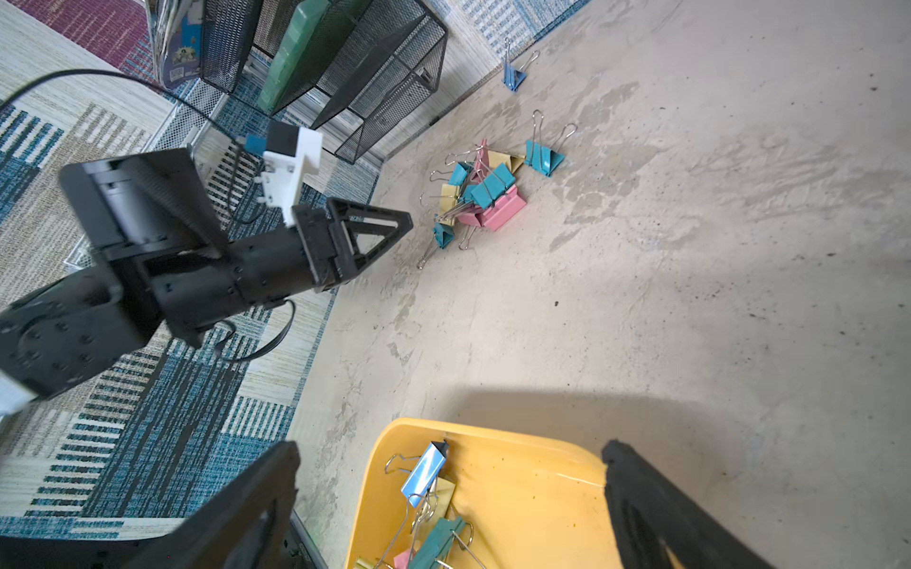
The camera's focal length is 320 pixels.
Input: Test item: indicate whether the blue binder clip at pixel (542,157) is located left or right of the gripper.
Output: Right.
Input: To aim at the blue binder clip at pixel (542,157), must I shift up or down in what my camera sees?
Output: Up.
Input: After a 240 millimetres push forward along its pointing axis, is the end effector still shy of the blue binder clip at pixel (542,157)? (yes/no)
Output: Yes.
